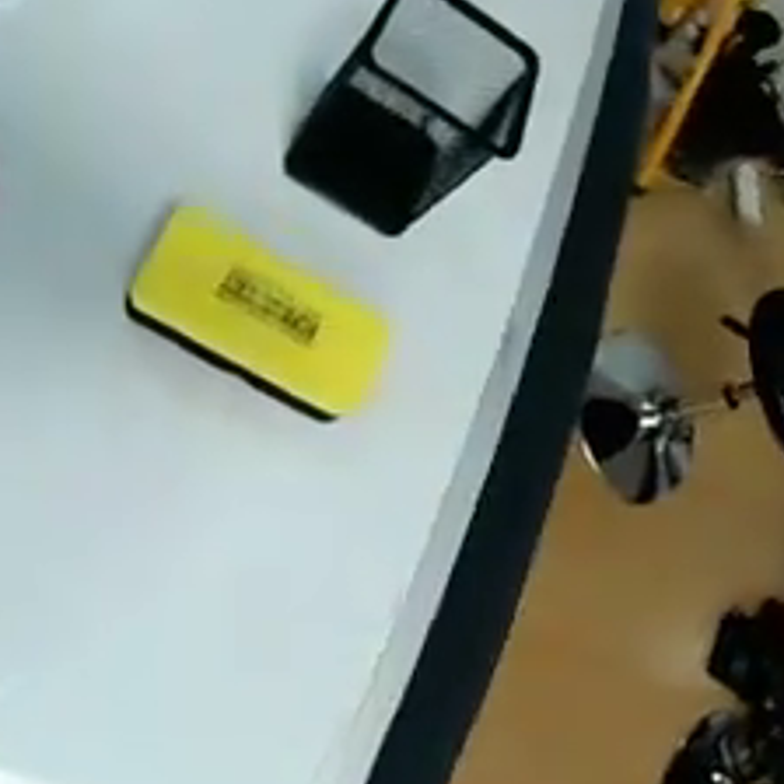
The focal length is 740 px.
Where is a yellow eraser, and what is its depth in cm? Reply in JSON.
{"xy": [211, 285], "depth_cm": 29.8}
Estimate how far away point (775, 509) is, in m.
1.730
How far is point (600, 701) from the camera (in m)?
1.319
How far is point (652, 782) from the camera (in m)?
1.323
